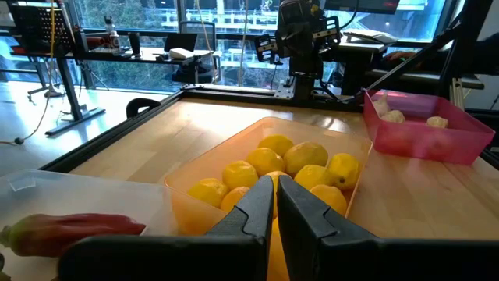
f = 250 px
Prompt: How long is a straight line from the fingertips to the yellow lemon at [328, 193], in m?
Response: Approx. 0.185 m

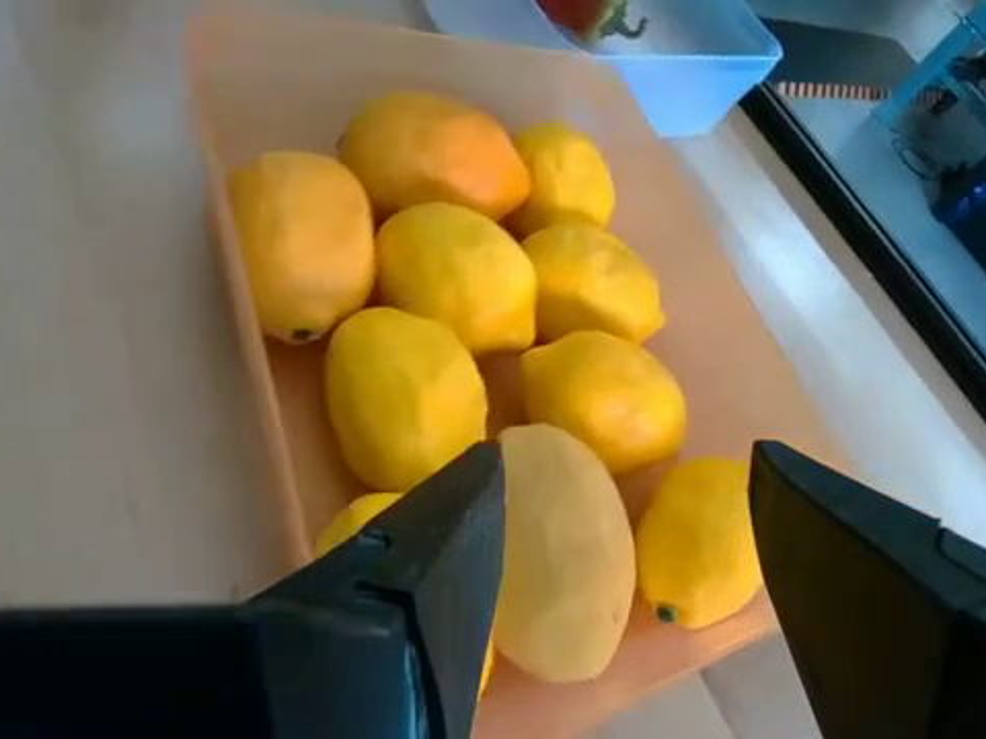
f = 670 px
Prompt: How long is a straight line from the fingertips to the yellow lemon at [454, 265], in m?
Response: Approx. 0.150 m

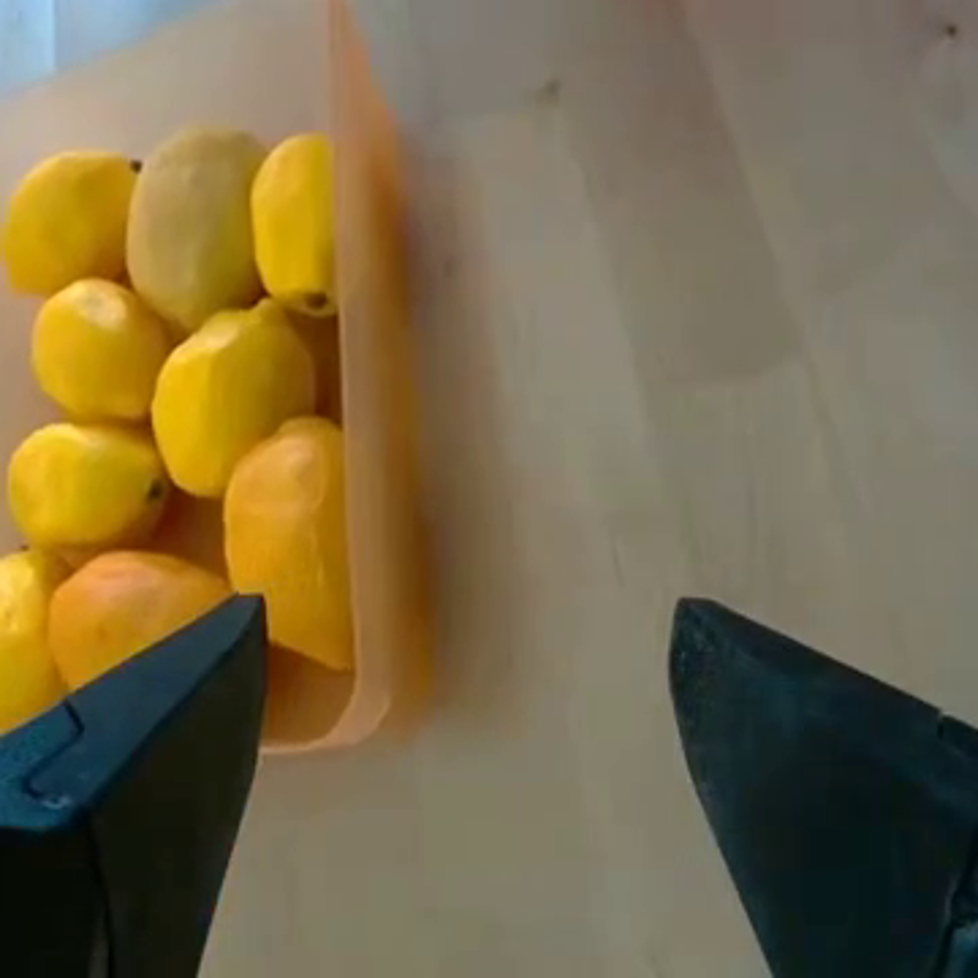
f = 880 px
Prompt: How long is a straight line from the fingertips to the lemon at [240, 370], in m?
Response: Approx. 0.189 m

